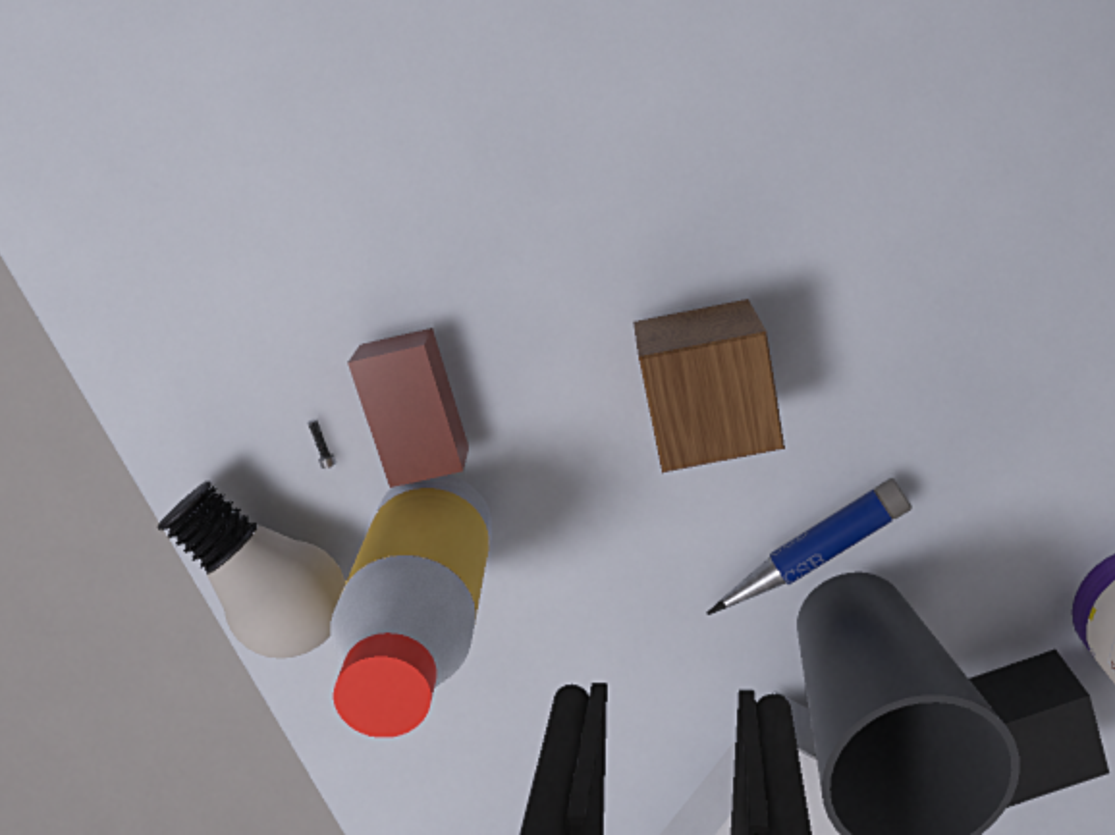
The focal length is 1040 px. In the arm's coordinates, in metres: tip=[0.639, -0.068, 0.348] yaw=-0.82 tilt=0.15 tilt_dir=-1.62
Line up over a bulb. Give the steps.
Bulb: pixel (259, 575)
Going straight down, the gripper lands at: (613, 255)
Error right in the picture ≈ -0.133 m
Error up in the picture ≈ -0.118 m
Picture right, in the arm's axes = (cos(yaw), sin(yaw)) = (cos(-0.82), sin(-0.82)) = (0.682, -0.731)
Picture up, in the arm's axes = (-sin(yaw), cos(yaw)) = (0.731, 0.682)
Move = error right × picture right + error up × picture up = -0.133 × (0.682, -0.731) + (-0.118) × (0.731, 0.682) = (-0.177, 0.017) m
Goal = tip + move = (0.639, -0.068) + (-0.177, 0.017) = (0.462, -0.051) m
Length of the move = √((-0.177)² + 0.017²) = 0.178 m
Lined up to begin with (within 0.02 m)? 0.178 ≥ 0.02, so no
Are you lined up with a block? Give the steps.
Block: pixel (708, 384)
Going straight down, the gripper lands at: (613, 255)
Error right in the picture ≈ 0.033 m
Error up in the picture ≈ -0.036 m
Picture right, in the arm's axes = (cos(yaw), sin(yaw)) = (cos(-0.82), sin(-0.82)) = (0.682, -0.731)
Picture up, in the arm's axes = (-sin(yaw), cos(yaw)) = (0.731, 0.682)
Move = error right × picture right + error up × picture up = 0.033 × (0.682, -0.731) + (-0.036) × (0.731, 0.682) = (-0.004, -0.049) m
Goal = tip + move = (0.639, -0.068) + (-0.004, -0.049) = (0.635, -0.117) m
Length of the move = √((-0.004)² + (-0.049)²) = 0.049 m
Lined up (within 0.02 m)? 0.049 ≥ 0.02, so no
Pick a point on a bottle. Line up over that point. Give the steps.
Bottle: pixel (409, 604)
Going straight down, the gripper lands at: (613, 255)
Error right in the picture ≈ -0.067 m
Error up in the picture ≈ -0.097 m
Picture right, in the arm's axes = (cos(yaw), sin(yaw)) = (cos(-0.82), sin(-0.82)) = (0.682, -0.731)
Picture up, in the arm's axes = (-sin(yaw), cos(yaw)) = (0.731, 0.682)
Move = error right × picture right + error up × picture up = -0.067 × (0.682, -0.731) + (-0.097) × (0.731, 0.682) = (-0.117, -0.017) m
Goal = tip + move = (0.639, -0.068) + (-0.117, -0.017) = (0.522, -0.085) m
Length of the move = √((-0.117)² + (-0.017)²) = 0.118 m
Lined up to begin with (within 0.02 m)? 0.118 ≥ 0.02, so no
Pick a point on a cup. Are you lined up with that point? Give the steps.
Cup: pixel (905, 747)
Going straight down, the gripper lands at: (613, 255)
Error right in the picture ≈ 0.120 m
Error up in the picture ≈ -0.188 m
Picture right, in the arm's axes = (cos(yaw), sin(yaw)) = (cos(-0.82), sin(-0.82)) = (0.682, -0.731)
Picture up, in the arm's axes = (-sin(yaw), cos(yaw)) = (0.731, 0.682)
Move = error right × picture right + error up × picture up = 0.120 × (0.682, -0.731) + (-0.188) × (0.731, 0.682) = (-0.056, -0.216) m
Goal = tip + move = (0.639, -0.068) + (-0.056, -0.216) = (0.583, -0.284) m
Length of the move = √((-0.056)² + (-0.216)²) = 0.223 m
Lined up (within 0.02 m)? 0.223 ≥ 0.02, so no
